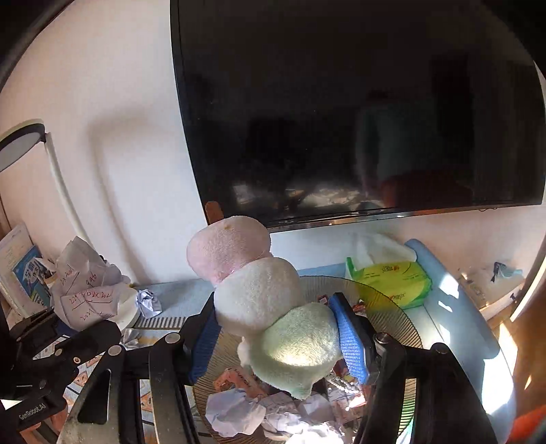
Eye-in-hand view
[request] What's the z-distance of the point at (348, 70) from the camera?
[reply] 16 centimetres
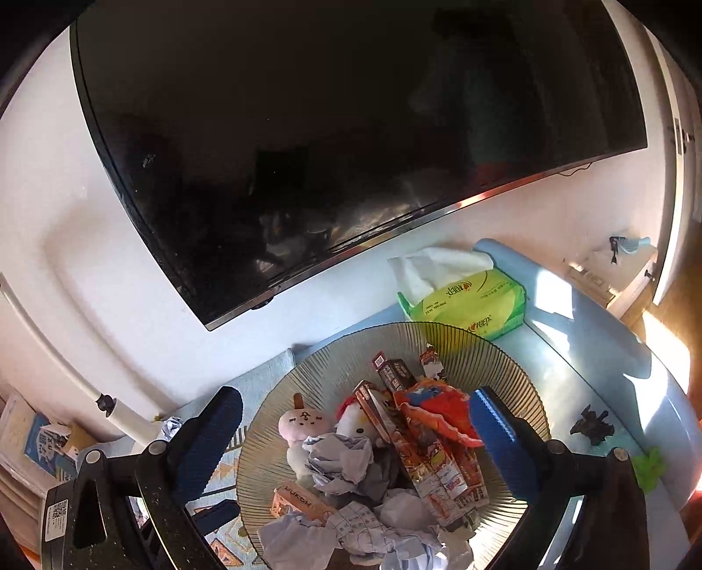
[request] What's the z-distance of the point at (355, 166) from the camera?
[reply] 20 centimetres
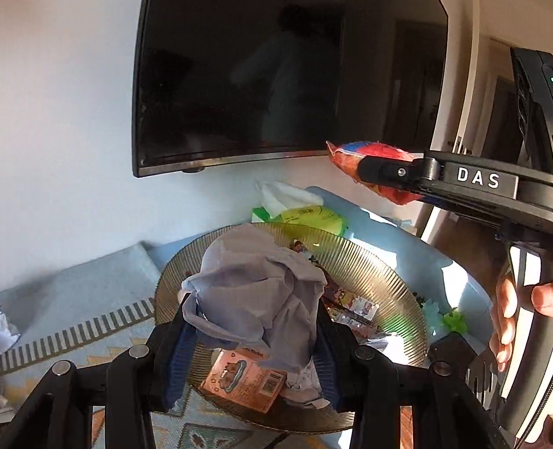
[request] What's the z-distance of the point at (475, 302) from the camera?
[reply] 29 centimetres
